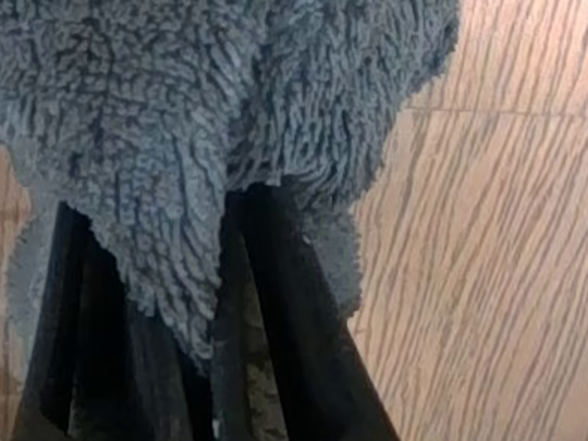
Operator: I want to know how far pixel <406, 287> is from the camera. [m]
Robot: About 0.536 m
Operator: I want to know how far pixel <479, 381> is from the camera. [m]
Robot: About 0.573 m
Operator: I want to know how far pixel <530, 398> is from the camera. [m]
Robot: About 0.583 m
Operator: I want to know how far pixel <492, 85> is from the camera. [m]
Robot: About 0.492 m
